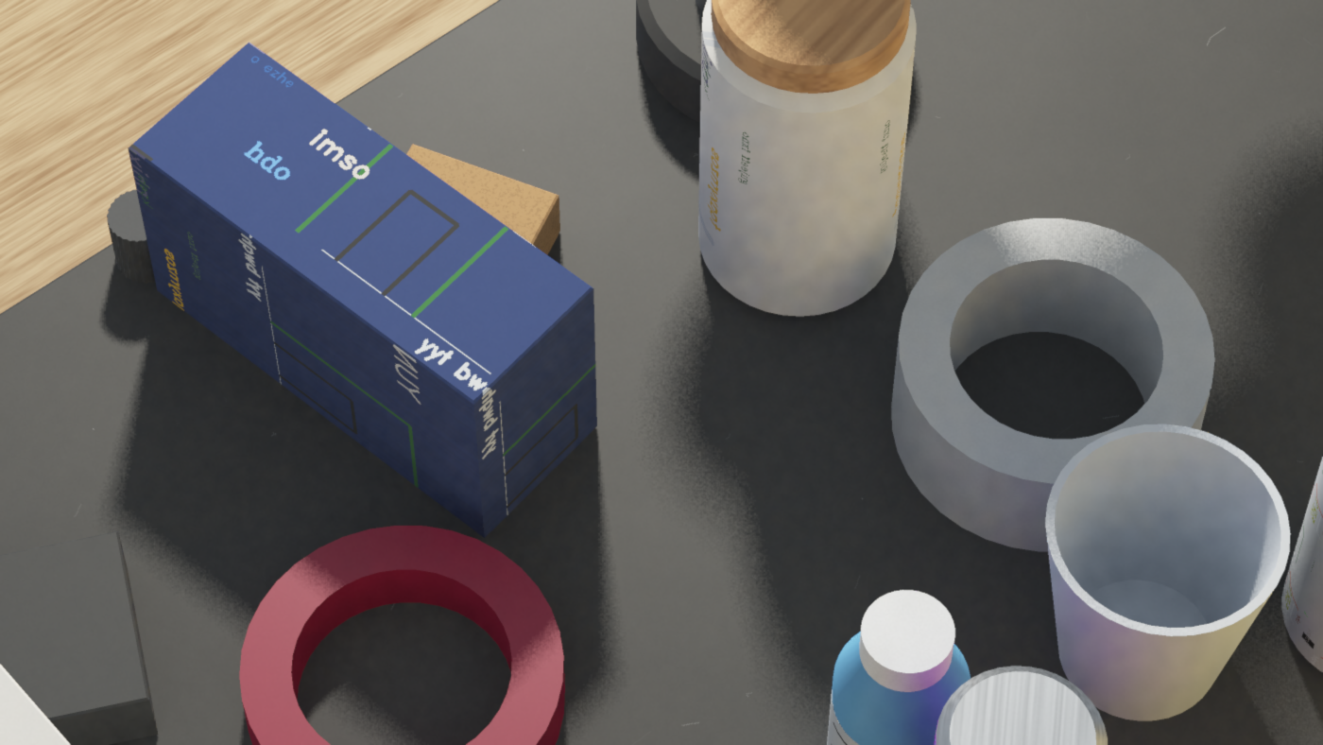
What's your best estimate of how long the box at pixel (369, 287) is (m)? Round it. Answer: about 0.2 m
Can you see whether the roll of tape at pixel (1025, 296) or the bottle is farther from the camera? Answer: the roll of tape
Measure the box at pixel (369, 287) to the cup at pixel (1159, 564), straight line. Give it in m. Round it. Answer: about 0.3 m
